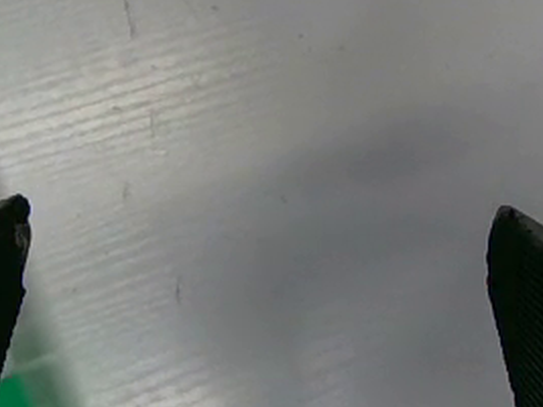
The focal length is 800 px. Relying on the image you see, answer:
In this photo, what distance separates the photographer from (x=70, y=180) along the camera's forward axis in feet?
0.953

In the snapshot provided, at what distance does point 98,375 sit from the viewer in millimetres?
297

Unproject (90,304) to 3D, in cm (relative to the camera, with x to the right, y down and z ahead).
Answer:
(-6.5, 3.6, 29.5)

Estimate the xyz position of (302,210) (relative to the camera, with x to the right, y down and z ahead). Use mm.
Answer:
(11, 2, 294)

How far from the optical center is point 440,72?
0.290m

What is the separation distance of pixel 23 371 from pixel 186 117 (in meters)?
0.109

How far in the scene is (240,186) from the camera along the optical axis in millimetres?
292

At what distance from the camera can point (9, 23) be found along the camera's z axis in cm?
28.5

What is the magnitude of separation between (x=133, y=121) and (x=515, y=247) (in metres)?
0.186

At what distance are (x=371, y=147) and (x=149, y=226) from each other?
8.6cm

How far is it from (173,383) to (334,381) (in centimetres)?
5.9

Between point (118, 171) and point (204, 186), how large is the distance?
31 millimetres

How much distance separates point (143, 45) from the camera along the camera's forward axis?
28.7cm

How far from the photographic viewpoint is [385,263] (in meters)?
0.296

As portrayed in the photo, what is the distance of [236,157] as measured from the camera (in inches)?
11.47

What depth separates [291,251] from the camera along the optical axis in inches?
11.61

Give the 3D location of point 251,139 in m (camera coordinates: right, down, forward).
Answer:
(-0.007, -0.024, 0.291)

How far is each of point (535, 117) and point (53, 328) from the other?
19.3cm
